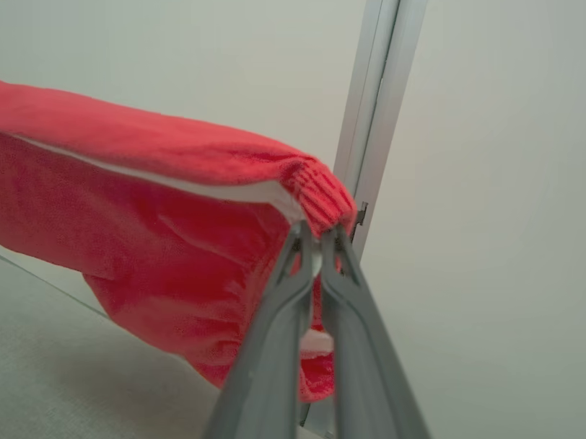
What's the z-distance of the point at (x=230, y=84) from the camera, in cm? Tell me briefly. The distance between the lens and the point at (x=230, y=84) is 46 cm.
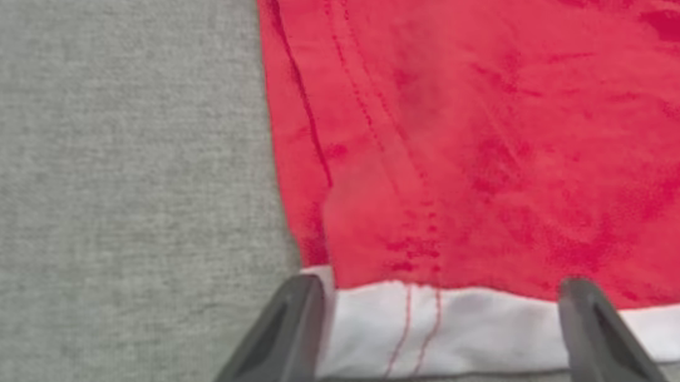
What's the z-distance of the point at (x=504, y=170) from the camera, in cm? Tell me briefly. The distance between the lens and the point at (x=504, y=170) is 13 cm.
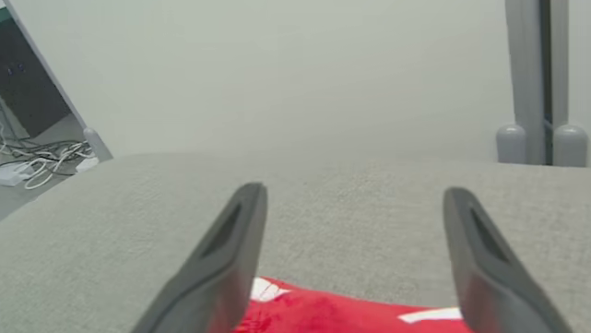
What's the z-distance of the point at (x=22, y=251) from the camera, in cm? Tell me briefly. The distance between the lens and the point at (x=22, y=251) is 43 cm.
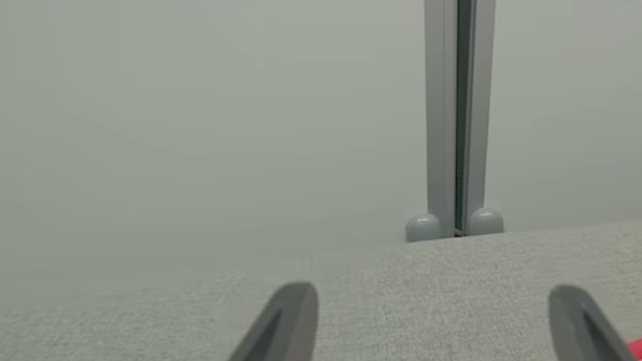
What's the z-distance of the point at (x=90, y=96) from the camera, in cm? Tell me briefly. The distance between the lens and the point at (x=90, y=96) is 61 cm.
